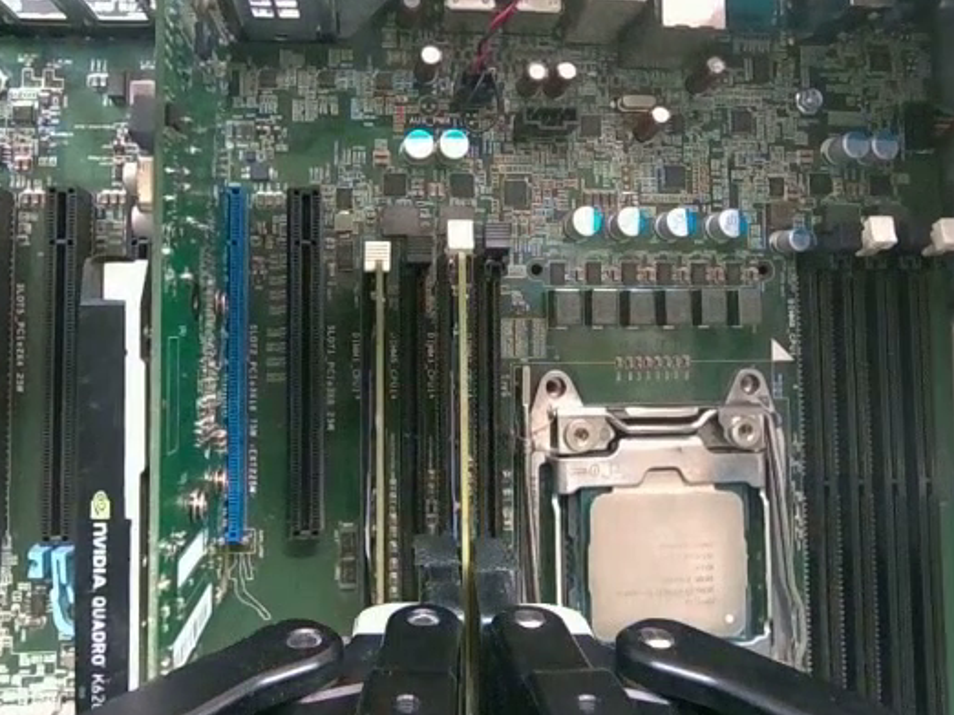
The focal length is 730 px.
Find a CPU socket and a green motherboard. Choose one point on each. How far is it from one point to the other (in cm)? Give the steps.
CPU socket: at (666, 547), depth ≈ 19.3 cm
Green motherboard: at (638, 152), depth ≈ 20.5 cm
Difference in the image plane ≈ 10.8 cm
Depth difference = 20.5 - 19.3 = 1.2 cm
Straight-line distance = sqrt(difference in the image plane^2 + depth difference^2) = sqrt(10.8^2 + 1.2^2) = 10.9 cm
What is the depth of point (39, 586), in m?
0.19
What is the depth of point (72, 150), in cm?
19.3
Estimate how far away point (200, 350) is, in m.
0.15
